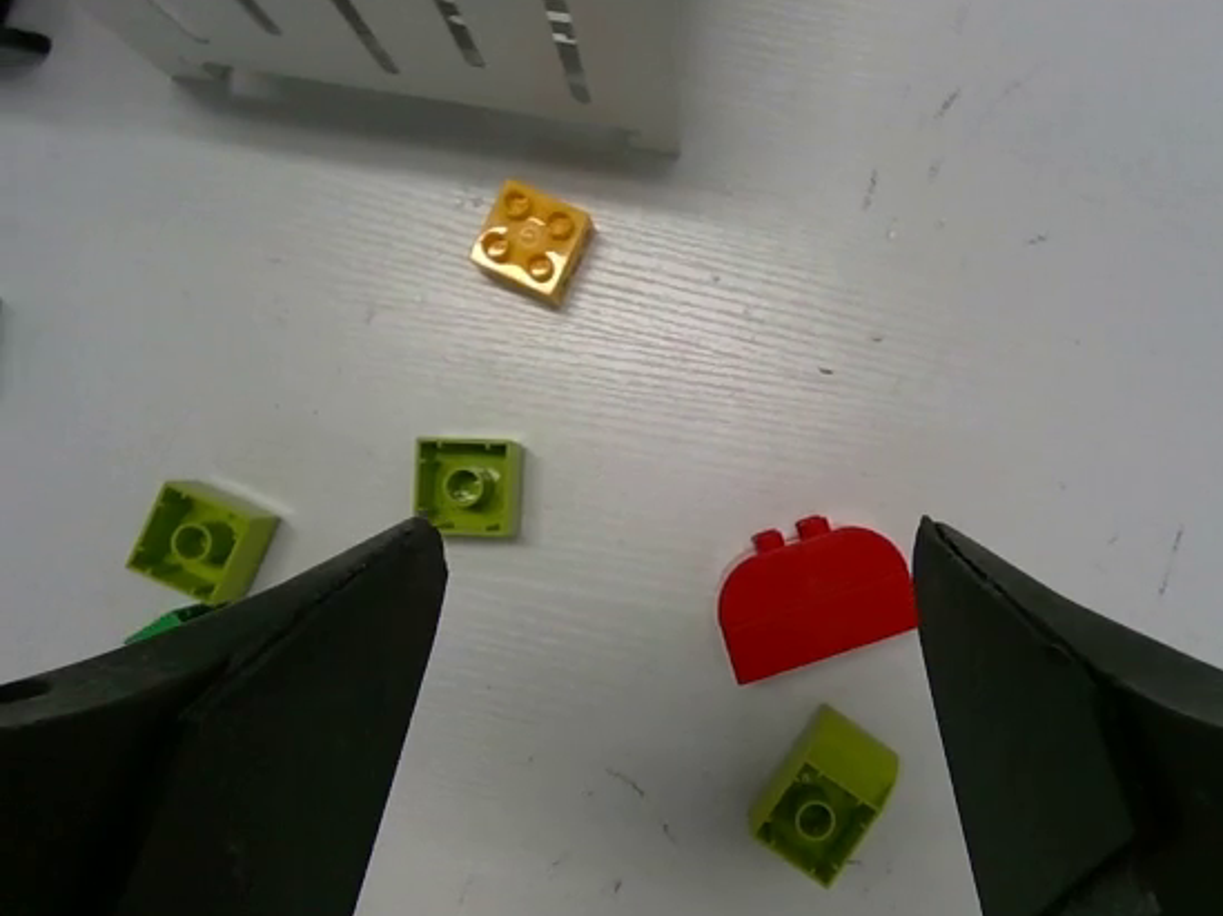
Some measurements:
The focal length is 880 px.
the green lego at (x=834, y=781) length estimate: 48 millimeters
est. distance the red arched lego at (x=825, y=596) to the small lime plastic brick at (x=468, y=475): 127 millimeters
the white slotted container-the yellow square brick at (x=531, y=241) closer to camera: the white slotted container
